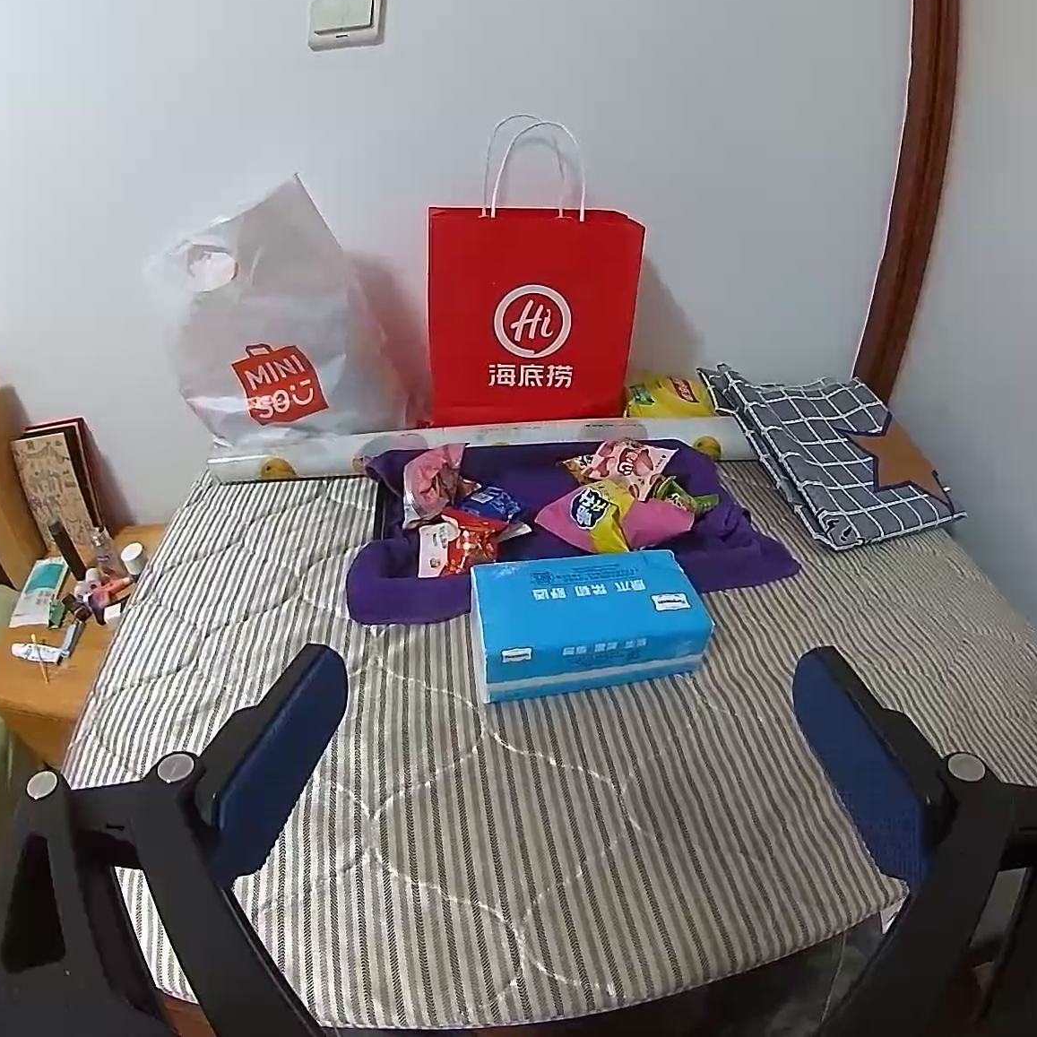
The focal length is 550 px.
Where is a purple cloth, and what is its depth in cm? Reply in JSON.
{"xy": [751, 558], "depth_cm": 46.7}
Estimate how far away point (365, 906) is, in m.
0.221
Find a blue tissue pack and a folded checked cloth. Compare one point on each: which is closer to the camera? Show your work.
Blue tissue pack: pixel (585, 621), depth ≈ 35.0 cm
Folded checked cloth: pixel (832, 446), depth ≈ 65.6 cm
Compare the depths: 35.0 < 65.6
Answer: blue tissue pack
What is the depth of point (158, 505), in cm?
71.3
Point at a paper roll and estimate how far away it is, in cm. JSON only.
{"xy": [330, 455], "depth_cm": 54.9}
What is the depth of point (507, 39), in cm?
47.1
